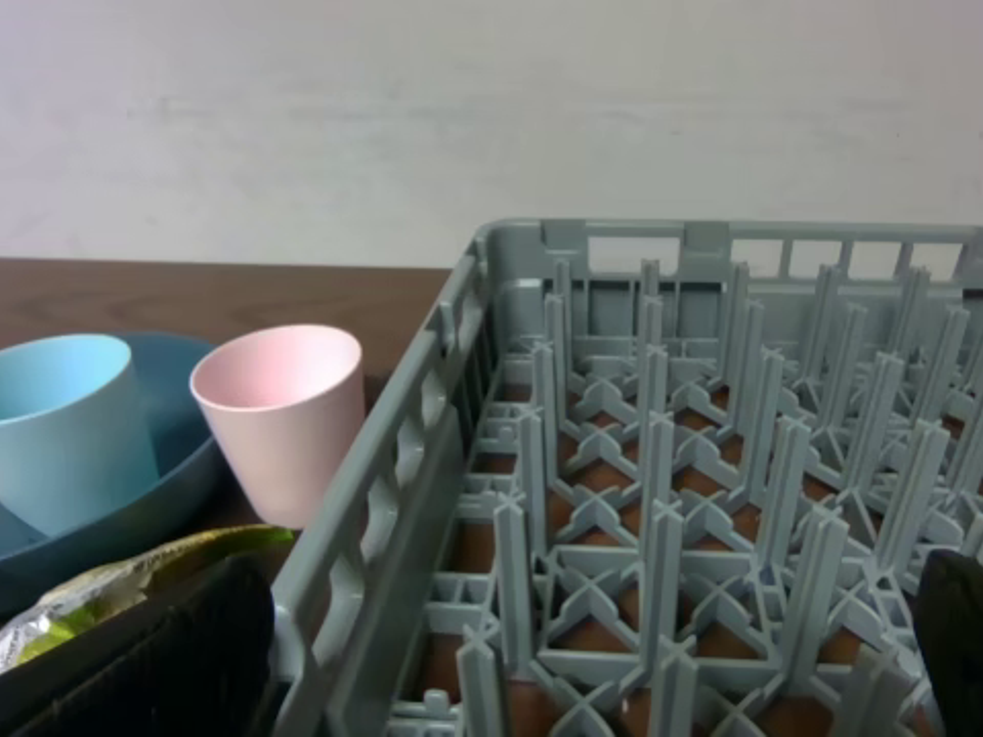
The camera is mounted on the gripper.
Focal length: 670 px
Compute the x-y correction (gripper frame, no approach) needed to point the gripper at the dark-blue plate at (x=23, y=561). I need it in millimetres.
220 left and 107 down
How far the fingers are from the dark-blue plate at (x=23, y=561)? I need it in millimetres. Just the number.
277
